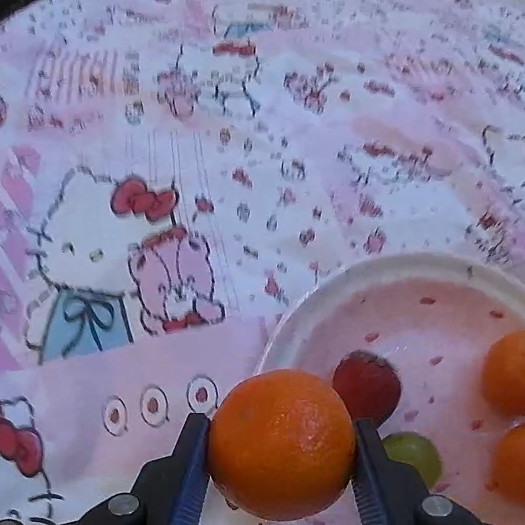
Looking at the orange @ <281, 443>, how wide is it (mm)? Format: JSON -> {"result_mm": 38}
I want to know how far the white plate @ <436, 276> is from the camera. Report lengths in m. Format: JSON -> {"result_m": 0.217}
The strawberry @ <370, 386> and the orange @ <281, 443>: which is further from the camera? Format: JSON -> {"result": "strawberry"}
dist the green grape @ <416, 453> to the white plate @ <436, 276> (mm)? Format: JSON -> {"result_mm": 102}
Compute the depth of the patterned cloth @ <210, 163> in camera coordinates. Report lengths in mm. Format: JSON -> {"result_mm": 250}
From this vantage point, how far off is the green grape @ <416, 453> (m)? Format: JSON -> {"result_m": 0.166}
